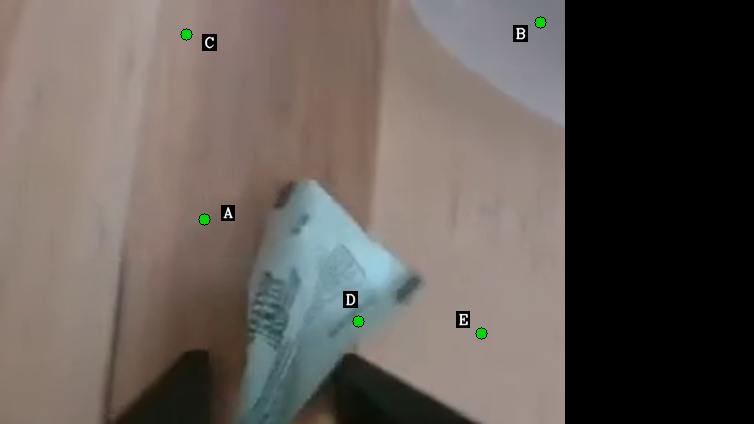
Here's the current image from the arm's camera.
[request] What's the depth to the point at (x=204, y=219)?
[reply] 115 mm
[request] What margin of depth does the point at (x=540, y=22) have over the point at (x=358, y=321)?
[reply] 28 mm
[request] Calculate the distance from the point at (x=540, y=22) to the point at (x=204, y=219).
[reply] 76 mm
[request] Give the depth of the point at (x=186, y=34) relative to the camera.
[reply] 122 mm
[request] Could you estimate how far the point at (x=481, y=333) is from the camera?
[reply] 118 mm
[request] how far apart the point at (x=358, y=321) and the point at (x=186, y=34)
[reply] 62 mm
